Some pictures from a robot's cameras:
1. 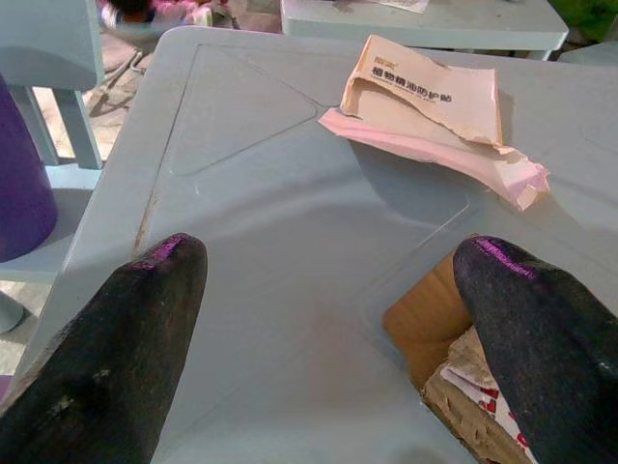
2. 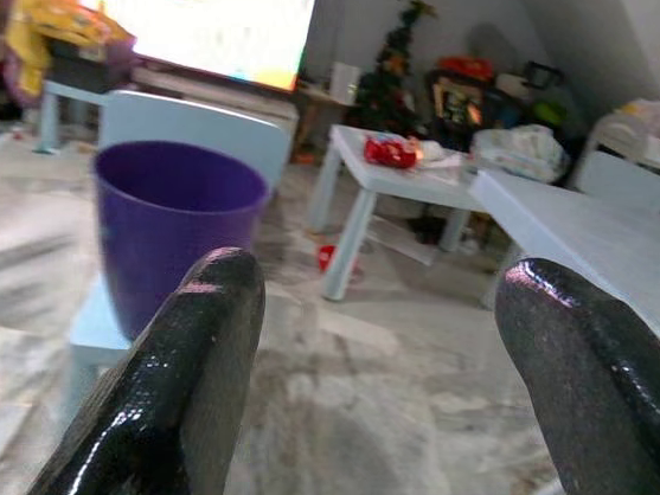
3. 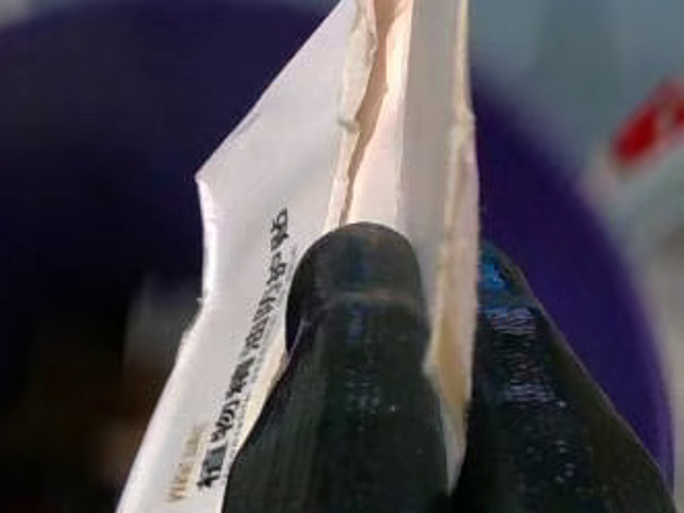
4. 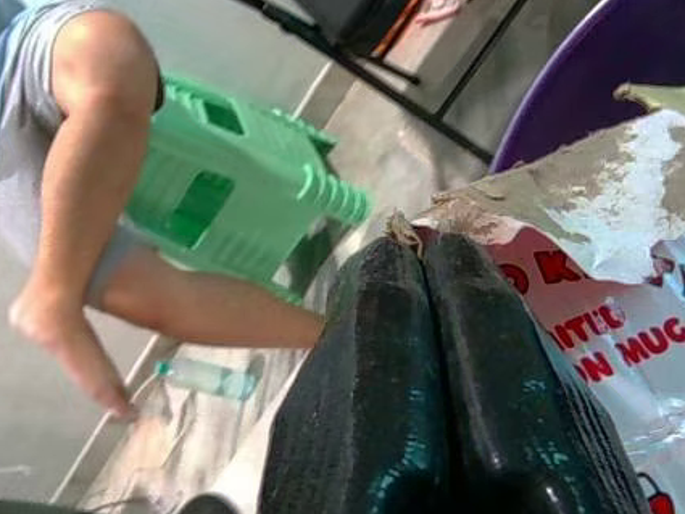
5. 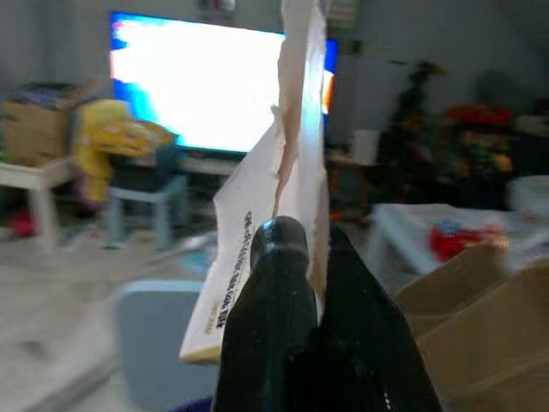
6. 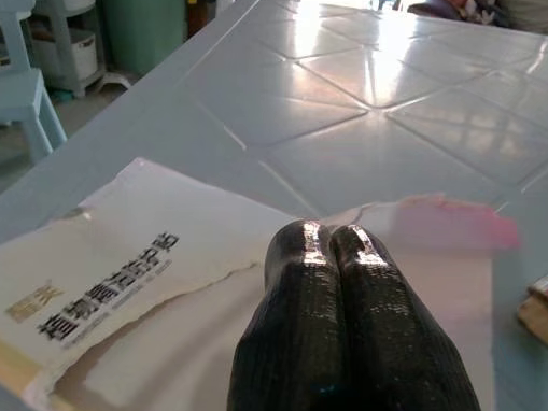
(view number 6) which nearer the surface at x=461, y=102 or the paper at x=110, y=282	the paper at x=110, y=282
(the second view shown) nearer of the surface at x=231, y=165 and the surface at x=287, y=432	the surface at x=231, y=165
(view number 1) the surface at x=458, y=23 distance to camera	34.6 inches
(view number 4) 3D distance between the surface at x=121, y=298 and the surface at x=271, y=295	9.9 inches
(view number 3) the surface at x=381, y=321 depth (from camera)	2.7 inches
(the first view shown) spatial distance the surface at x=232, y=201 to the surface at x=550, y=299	6.9 inches
